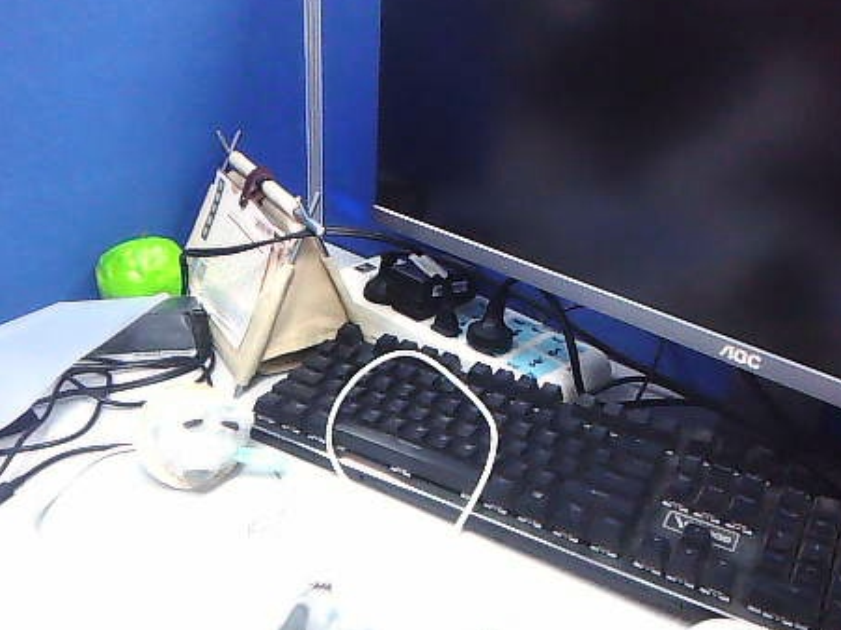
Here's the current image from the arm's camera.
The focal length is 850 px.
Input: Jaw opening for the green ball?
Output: My estimate is 52 millimeters.
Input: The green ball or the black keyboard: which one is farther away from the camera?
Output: My answer is the green ball.
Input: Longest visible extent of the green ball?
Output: That's around 73 millimeters.
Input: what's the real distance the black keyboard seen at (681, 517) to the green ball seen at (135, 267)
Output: My estimate is 486 millimeters.
